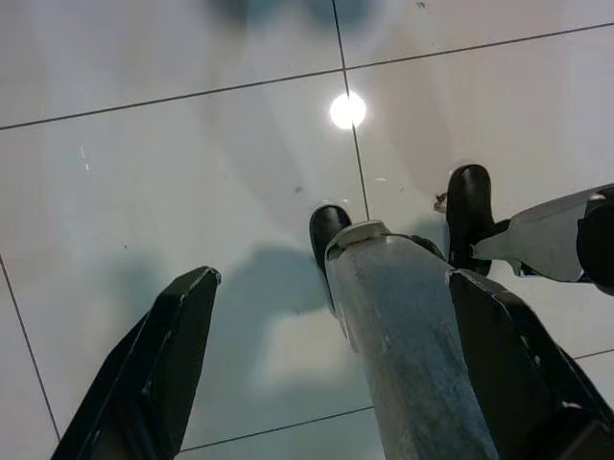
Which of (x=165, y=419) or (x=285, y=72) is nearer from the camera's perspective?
(x=165, y=419)

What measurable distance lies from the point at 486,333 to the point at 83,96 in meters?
0.67

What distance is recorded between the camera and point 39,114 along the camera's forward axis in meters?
0.59

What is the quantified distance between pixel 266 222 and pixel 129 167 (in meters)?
0.23

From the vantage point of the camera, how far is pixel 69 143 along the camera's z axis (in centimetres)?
59.9

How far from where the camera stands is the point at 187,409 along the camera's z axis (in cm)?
8.7

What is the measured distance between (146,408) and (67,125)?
656 millimetres

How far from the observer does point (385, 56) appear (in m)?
0.62

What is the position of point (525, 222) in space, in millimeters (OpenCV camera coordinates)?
(263, -8, 469)

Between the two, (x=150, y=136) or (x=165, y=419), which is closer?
(x=165, y=419)

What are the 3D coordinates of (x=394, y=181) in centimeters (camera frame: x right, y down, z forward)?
(14.2, -7.8, 64.1)

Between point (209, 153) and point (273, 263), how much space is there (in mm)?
203

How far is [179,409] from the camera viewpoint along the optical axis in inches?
3.22

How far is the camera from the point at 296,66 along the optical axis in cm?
60.6

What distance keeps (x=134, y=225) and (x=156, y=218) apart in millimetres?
37

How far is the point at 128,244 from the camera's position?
2.051 feet

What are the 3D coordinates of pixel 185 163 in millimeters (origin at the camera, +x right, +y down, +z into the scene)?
(-194, -104, 614)

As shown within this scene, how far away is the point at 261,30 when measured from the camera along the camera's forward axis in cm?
59.6

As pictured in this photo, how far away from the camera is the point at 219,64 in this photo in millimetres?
596

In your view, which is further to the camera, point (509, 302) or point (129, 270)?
point (129, 270)

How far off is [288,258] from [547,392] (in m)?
0.58
